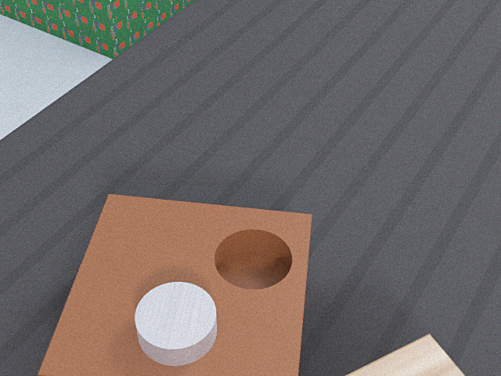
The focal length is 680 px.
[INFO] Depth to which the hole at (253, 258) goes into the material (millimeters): 14
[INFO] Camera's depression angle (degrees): 44
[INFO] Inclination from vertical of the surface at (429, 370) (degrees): 90
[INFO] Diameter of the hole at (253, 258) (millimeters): 30
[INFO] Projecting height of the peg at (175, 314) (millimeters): 10
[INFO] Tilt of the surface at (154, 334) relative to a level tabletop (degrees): 0
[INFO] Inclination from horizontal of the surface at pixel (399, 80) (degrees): 0
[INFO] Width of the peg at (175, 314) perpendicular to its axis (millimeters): 27
